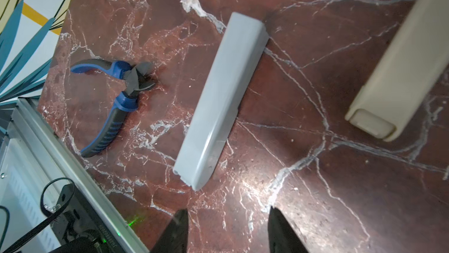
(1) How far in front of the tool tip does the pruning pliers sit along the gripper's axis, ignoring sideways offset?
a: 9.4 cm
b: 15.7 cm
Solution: b
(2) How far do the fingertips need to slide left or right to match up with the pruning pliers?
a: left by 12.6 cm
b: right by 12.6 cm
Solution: a
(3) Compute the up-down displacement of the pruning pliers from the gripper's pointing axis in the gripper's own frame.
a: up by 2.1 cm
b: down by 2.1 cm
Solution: a
